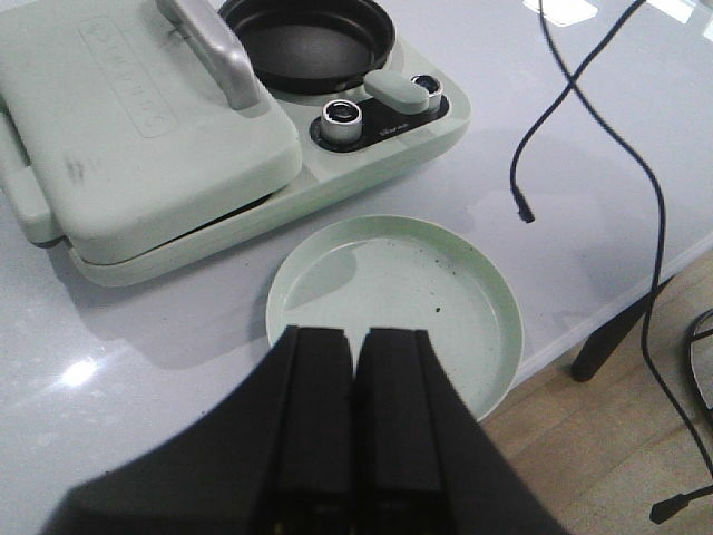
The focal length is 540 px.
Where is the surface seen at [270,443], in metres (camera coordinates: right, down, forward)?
(-0.012, 0.027, 0.075)

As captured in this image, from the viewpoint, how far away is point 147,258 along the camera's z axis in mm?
363

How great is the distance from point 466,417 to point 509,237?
0.407m

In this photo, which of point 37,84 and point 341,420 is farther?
point 37,84

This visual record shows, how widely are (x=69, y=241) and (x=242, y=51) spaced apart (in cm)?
16.5

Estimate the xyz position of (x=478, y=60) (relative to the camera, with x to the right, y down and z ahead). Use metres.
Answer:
(0.141, -0.212, 0.639)

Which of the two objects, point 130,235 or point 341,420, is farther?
point 130,235

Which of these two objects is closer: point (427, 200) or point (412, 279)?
point (412, 279)

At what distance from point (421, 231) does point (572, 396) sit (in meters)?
0.993

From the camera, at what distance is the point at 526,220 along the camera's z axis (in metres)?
0.489

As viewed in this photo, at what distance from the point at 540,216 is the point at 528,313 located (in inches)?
4.22

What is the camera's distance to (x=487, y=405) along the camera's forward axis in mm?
362

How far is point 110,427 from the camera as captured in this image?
350mm

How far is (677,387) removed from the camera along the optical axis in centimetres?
130.0

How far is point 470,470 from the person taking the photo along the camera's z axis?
0.241 ft

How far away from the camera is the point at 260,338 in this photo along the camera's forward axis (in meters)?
0.395

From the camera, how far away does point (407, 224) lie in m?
0.450

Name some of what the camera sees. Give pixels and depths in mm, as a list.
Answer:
- cooker lid [132, 99]: 384 mm
- green plate [490, 336]: 407 mm
